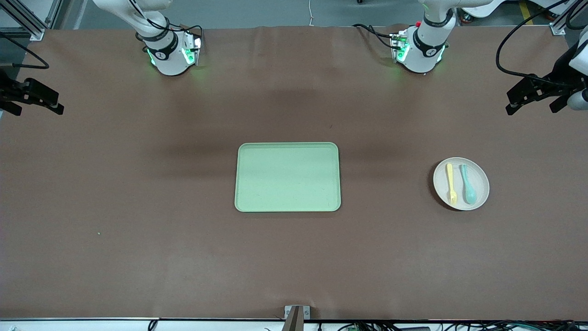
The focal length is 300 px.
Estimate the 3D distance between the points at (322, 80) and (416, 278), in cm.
83.3
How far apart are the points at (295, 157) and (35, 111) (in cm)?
108.7
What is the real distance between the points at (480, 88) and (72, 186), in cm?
165.7
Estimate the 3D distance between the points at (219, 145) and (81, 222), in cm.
55.9
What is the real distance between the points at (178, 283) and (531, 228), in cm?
121.5
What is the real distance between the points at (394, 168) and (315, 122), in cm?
35.0
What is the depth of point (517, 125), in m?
1.194
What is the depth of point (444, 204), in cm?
108.2
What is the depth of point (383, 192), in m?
1.104
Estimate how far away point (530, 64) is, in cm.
129.3
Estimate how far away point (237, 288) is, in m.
0.999
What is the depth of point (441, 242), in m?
1.039
